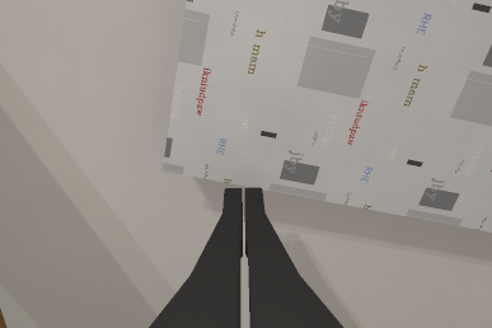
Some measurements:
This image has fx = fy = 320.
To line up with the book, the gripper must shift right.
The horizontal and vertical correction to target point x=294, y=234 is 0.025 meters right and 0.035 meters down.
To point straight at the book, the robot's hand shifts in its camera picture up.
